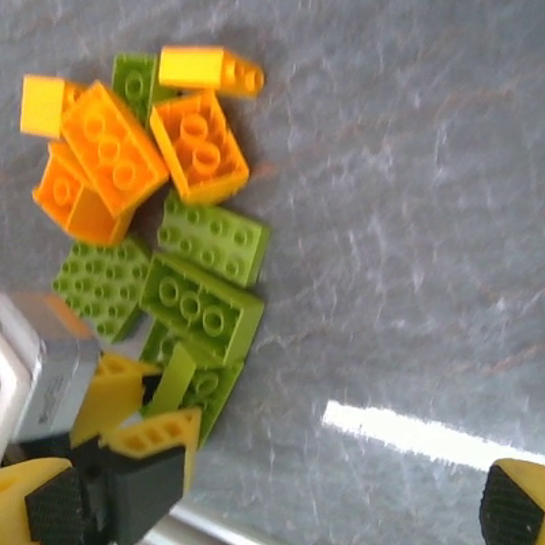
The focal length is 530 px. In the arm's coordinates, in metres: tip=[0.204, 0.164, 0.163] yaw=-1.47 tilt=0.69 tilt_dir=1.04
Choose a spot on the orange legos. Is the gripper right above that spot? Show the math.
Orange legos: at (130, 150)
Where the gripper would land: (482, 346)
Error right in the picture ≈ -0.157 m
Error up in the picture ≈ 0.087 m
Picture right, in the arm's axes = (cos(yaw), sin(yaw)) = (cos(-1.47), sin(-1.47)) = (0.101, -0.995)
Picture up, in the arm's axes = (-sin(yaw), cos(yaw)) = (0.995, 0.101)
Move = error right × picture right + error up × picture up = -0.157 × (0.101, -0.995) + 0.087 × (0.995, 0.101) = (0.071, 0.165) m
Target = tip + move = (0.204, 0.164) + (0.071, 0.165) = (0.275, 0.329) m
Length of the move = √(0.071² + 0.165²) = 0.180 m
Lined up (within 0.02 m)? 0.180 ≥ 0.02, so no
